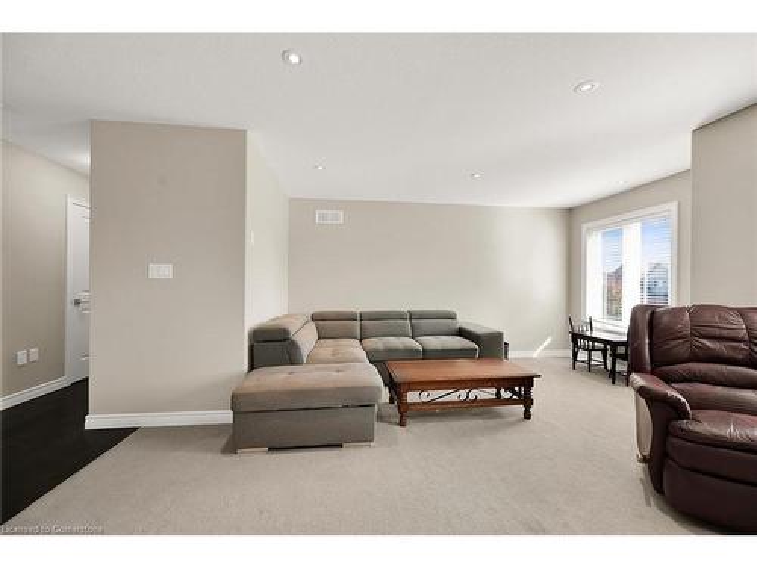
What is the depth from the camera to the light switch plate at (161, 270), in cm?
265.0
